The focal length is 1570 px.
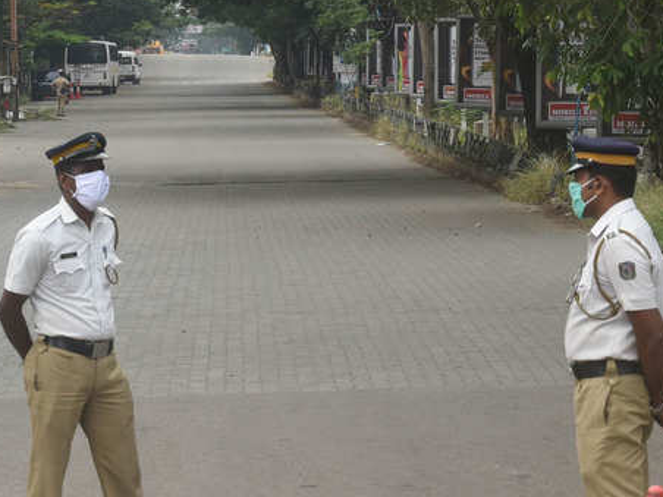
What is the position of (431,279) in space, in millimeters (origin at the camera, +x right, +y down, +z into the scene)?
(940, 288, 14744)

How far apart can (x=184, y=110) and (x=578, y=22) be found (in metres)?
41.9

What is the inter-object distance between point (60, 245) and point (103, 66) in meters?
72.8

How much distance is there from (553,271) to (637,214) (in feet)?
32.0

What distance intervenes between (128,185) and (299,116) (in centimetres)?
2846

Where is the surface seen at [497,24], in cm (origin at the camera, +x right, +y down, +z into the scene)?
(263, -355, 2500)

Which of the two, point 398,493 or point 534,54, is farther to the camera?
point 534,54

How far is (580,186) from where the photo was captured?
5.50 meters

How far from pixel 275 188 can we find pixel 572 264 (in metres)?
10.5

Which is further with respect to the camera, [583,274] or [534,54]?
[534,54]

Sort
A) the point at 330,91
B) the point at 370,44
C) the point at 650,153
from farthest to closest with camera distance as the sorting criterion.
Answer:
the point at 330,91 → the point at 370,44 → the point at 650,153

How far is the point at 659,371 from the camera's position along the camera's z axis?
17.2 ft

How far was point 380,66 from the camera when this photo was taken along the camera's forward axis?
49099 mm

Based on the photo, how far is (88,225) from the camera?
5916 millimetres

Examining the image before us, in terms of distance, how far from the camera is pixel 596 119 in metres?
21.5

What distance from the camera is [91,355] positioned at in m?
5.81

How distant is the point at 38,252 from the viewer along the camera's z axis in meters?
5.78

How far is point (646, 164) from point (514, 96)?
5.93m

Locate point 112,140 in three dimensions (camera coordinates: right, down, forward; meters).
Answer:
(-5.65, -2.79, 40.48)

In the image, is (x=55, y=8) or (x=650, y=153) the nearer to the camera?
(x=650, y=153)

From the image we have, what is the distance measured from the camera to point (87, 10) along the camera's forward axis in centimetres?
7892

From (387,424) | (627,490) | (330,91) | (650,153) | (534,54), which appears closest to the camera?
(627,490)

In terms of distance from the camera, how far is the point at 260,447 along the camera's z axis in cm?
846
